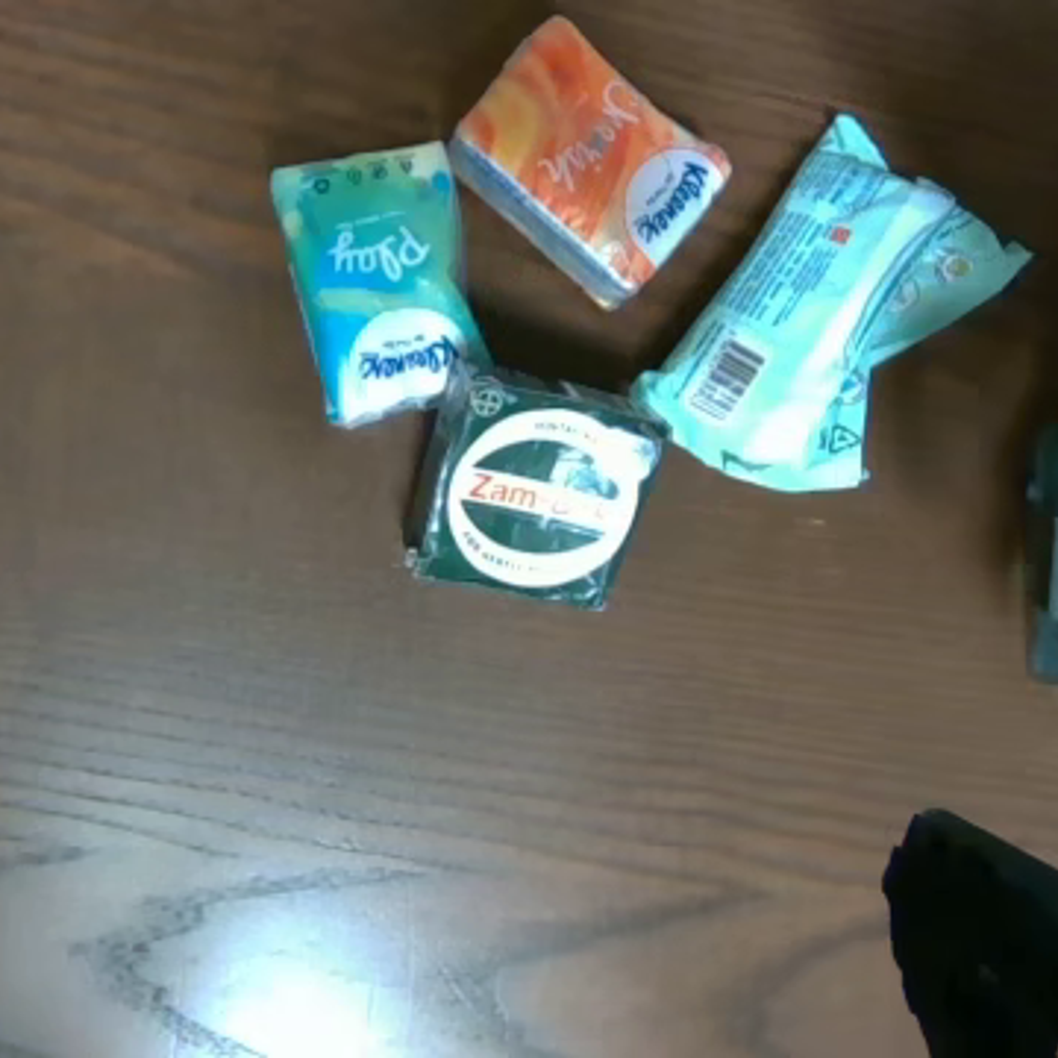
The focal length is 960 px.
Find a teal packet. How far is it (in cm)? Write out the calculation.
Pixel: (371, 204)
Edges: (355, 156), (417, 407)
Size in the image = sqrt((417 - 355)^2 + (407 - 156)^2) = 259 px
Real size ≈ 7.4 cm
Distance from the camera = focal length * real size / size in the image = 960 * 7.4 / 259 = 27.4 cm
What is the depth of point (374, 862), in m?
0.308
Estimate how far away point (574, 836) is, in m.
0.317
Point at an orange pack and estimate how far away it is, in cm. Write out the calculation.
Pixel: (574, 157)
Edges: (492, 84), (680, 243)
Size in the image = sqrt((680 - 492)^2 + (243 - 84)^2) = 246 px
Real size ≈ 7.4 cm
Distance from the camera = focal length * real size / size in the image = 960 * 7.4 / 246 = 28.9 cm
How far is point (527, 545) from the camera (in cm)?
28.1
